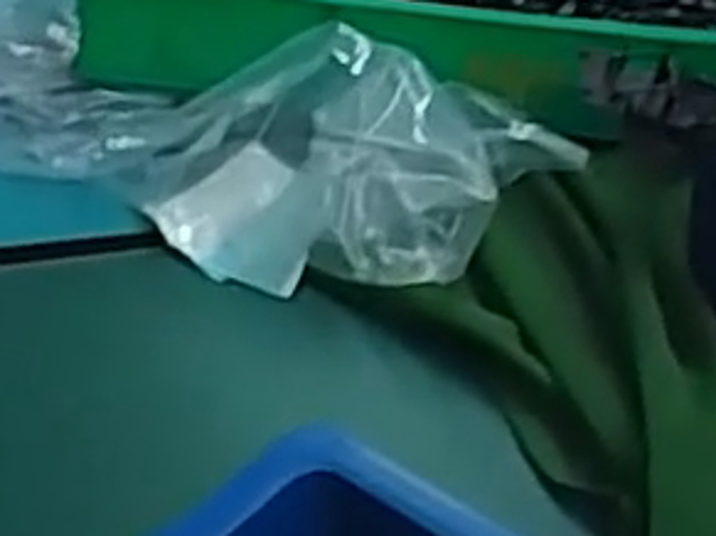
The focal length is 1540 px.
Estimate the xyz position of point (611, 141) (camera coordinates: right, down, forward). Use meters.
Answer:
(0.155, -0.077, 0.937)

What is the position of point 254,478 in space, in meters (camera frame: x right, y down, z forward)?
(-0.036, 0.072, 0.528)

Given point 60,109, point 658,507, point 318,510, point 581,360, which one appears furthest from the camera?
point 60,109

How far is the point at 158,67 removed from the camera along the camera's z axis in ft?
3.24

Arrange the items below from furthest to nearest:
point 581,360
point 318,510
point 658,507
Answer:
point 581,360 → point 658,507 → point 318,510

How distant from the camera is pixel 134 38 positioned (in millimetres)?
986

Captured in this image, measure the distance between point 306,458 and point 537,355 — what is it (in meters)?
0.27

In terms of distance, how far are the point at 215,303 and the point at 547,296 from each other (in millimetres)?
189

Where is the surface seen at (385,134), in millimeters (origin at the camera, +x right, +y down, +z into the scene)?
(15, -76, 870)

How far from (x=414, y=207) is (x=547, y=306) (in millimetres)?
93

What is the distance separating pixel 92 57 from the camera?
999 millimetres

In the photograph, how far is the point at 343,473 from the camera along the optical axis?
0.53 metres

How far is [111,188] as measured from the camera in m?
0.94

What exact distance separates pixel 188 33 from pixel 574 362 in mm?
357

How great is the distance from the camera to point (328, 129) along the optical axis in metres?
0.89

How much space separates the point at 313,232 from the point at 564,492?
22.8 centimetres

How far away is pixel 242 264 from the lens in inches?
34.56

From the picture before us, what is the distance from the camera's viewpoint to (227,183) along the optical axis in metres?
0.94

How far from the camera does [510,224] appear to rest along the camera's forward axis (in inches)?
33.81

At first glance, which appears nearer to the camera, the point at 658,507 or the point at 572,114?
the point at 658,507

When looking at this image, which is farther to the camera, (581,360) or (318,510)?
(581,360)

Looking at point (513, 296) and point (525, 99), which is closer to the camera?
point (513, 296)

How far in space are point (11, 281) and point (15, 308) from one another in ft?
0.05
